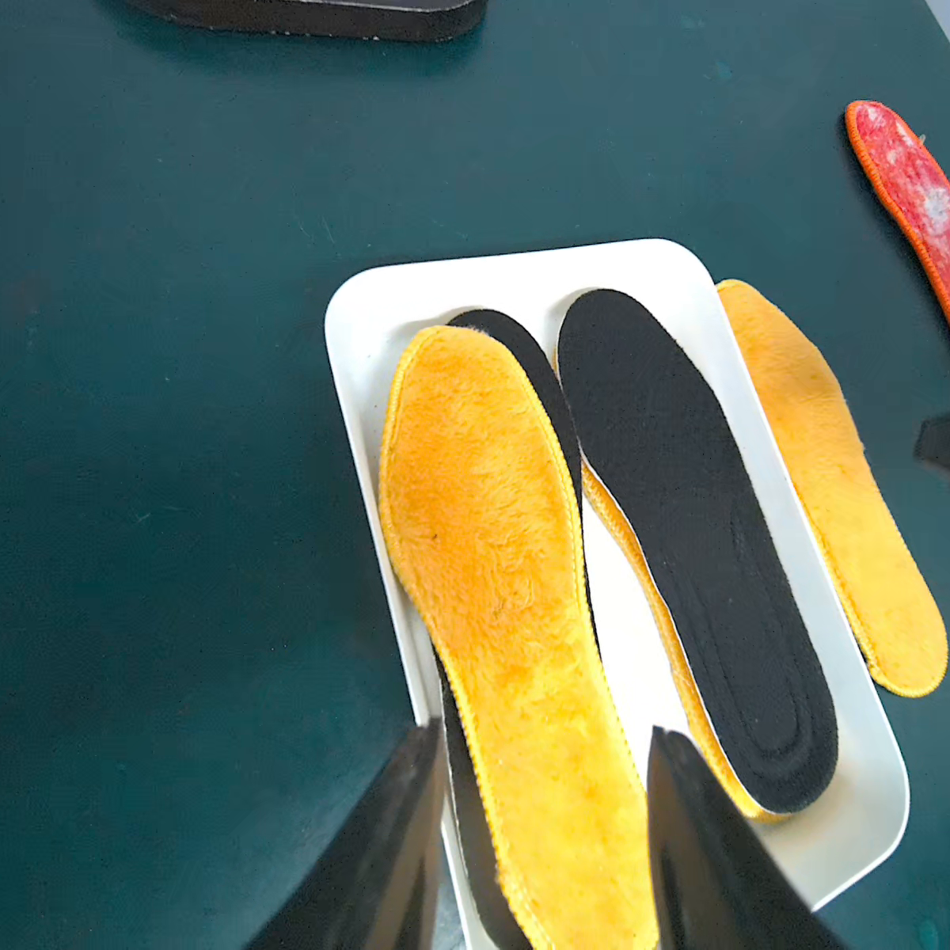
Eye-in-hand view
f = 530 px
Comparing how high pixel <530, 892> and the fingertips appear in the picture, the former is lower.
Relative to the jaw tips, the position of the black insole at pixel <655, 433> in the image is higher.
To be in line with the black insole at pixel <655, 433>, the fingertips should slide 0.049 m right.
